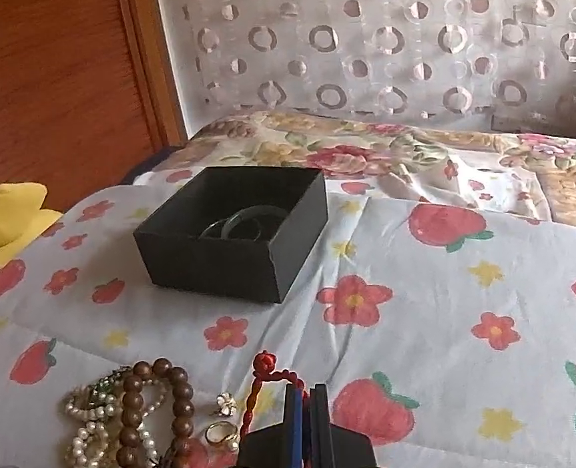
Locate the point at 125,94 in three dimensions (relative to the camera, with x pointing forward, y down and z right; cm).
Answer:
(124.4, -47.9, -53.5)

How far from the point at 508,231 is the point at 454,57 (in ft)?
5.838

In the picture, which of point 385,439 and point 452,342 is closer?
point 385,439

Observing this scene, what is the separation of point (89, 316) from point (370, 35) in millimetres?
1950

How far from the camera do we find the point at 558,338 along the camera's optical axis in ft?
0.784

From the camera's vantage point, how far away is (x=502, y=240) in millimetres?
343

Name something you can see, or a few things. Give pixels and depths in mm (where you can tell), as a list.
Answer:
- brown wooden bead bracelet (134, 420)
- open black box (234, 240): 286 mm
- gold ring (222, 434)
- red cord bracelet (267, 364)
- strawberry-print sheet (474, 380): 225 mm

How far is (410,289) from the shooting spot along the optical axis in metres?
0.305

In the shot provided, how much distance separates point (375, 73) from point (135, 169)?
1.298 m

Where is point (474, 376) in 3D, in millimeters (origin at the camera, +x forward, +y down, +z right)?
(227, 87, 118)

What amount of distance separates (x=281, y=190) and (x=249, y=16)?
1951 mm

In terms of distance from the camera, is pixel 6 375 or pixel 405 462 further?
pixel 6 375

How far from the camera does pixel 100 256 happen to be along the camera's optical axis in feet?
1.364

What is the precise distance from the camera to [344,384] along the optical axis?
0.240 m

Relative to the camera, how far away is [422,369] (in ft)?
0.789

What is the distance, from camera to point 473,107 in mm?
1883

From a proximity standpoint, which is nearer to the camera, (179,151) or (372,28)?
(179,151)

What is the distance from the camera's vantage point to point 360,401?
0.227 meters
